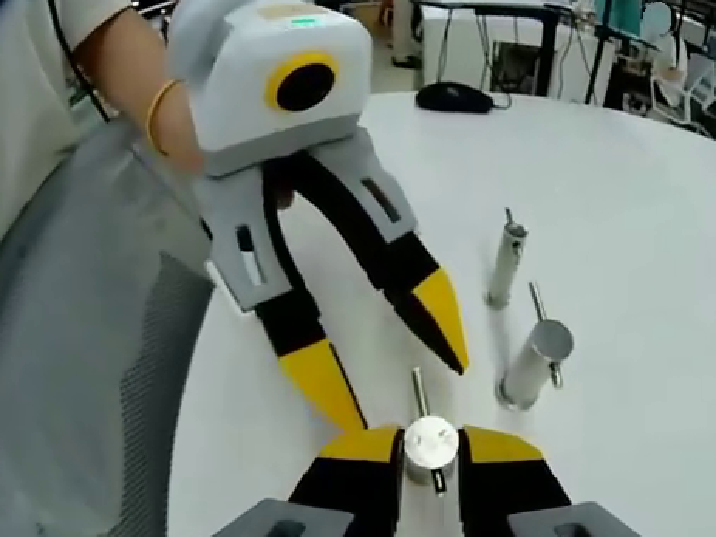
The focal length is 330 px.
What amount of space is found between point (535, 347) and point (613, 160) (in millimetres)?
356

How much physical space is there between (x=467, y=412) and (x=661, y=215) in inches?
11.82

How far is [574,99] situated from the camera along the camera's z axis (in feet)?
4.866

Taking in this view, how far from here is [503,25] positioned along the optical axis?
1330 mm

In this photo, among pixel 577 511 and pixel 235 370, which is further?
pixel 235 370

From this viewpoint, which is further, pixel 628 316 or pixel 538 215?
pixel 538 215

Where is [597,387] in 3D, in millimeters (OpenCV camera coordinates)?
(141, 72, 149)

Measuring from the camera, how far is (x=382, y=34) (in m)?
3.960

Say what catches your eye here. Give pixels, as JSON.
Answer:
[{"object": "cotter", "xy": [416, 395]}]

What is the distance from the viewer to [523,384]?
0.132 metres

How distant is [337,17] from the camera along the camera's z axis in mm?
93

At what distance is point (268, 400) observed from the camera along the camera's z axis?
0.184 meters

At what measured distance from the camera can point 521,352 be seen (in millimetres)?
129

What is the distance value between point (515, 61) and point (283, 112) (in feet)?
8.514

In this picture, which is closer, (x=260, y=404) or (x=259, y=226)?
(x=259, y=226)

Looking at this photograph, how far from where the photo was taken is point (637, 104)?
1.402 metres

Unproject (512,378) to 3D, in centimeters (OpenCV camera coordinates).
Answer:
(7.4, 5.4, 14.1)

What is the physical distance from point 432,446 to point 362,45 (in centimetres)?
14.6
